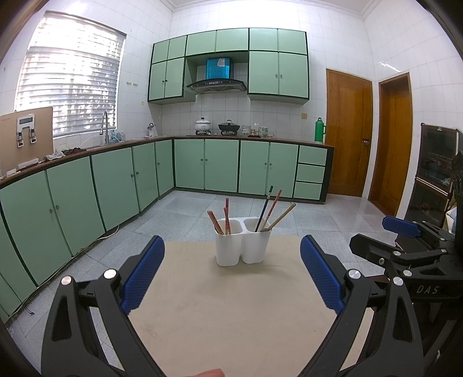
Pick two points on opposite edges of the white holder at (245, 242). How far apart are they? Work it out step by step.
Physical span ≈ 14.2 cm
Edge pixels: (215, 242), (268, 240)
Span in pixels = √((268 − 215)² + (242 − 240)²) = 53 px
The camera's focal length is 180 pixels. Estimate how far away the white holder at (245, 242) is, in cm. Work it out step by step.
Depth = focal length × physical span ÷ span in pixels = 180 × 14.2 ÷ 53 = 48.2 cm
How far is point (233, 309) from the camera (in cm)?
33.5
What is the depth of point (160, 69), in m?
2.10
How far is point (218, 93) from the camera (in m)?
2.52
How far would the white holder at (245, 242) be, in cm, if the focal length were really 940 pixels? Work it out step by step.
Depth = focal length × physical span ÷ span in pixels = 940 × 14.2 ÷ 53 = 251.8 cm
